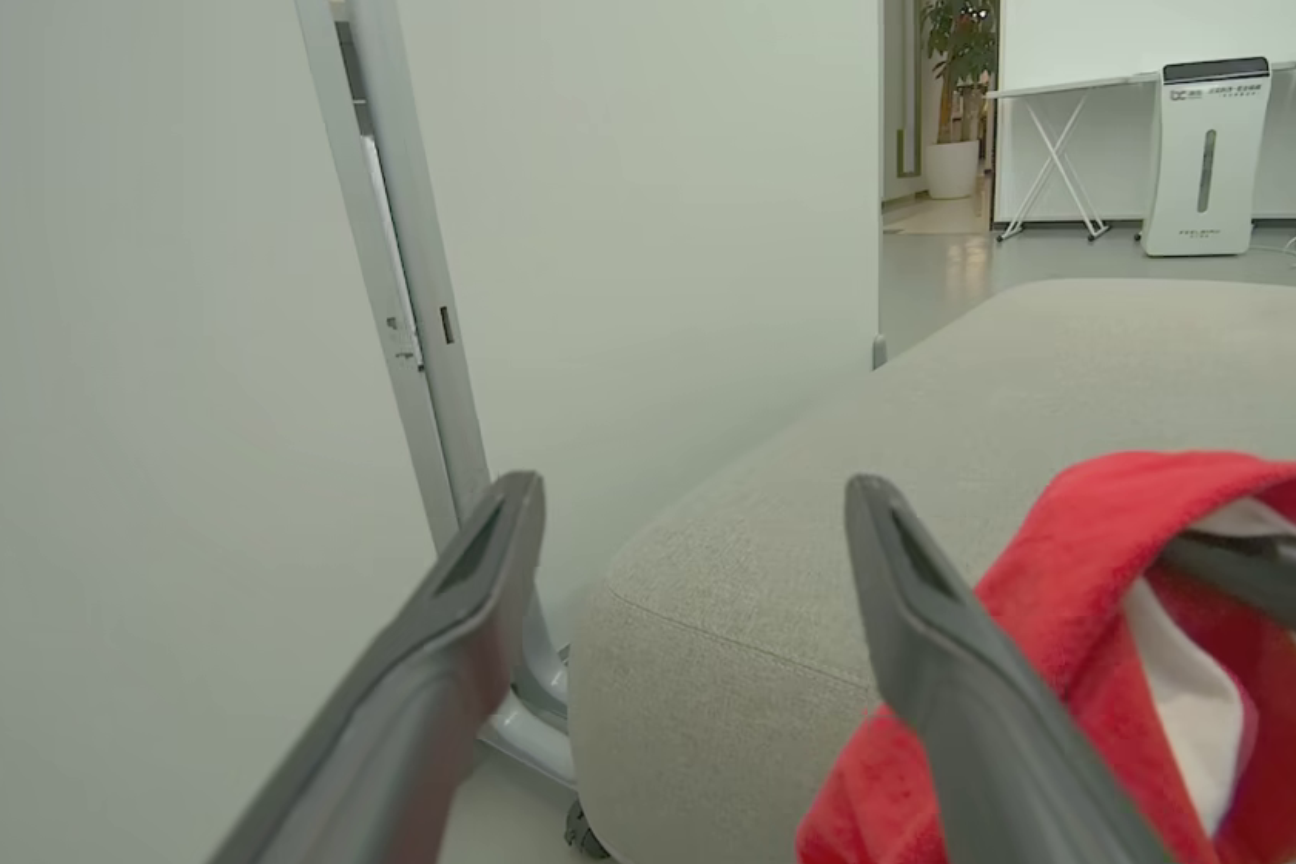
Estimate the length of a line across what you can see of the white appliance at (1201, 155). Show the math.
True size ≈ 36.3 cm
Opposite edges: (1157, 151), (1256, 162)
Size in the image = √((1256 − 1157)² + (162 − 151)²) = 100 px
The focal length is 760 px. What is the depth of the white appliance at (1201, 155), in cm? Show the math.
Depth = focal length × true size / size in the image = 760 × 36.3 / 100 = 275.9 cm
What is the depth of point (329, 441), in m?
0.630
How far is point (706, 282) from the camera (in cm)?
100.5
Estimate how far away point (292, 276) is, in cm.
58.7
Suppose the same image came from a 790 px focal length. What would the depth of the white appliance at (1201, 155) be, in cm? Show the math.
Depth = focal length × true size / size in the image = 790 × 36.3 / 100 = 286.8 cm
